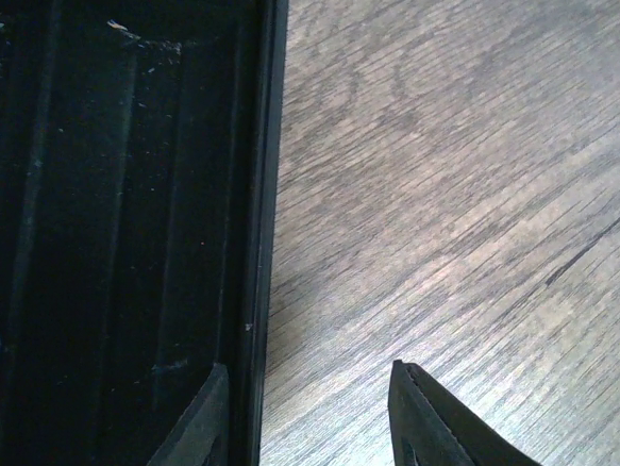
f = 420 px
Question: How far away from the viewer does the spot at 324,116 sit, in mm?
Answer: 135

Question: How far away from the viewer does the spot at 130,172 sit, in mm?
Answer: 114

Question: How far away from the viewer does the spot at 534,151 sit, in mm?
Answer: 152

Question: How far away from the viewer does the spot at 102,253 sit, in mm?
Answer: 109

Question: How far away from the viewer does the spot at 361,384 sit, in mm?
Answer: 128

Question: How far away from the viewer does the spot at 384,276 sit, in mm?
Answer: 133

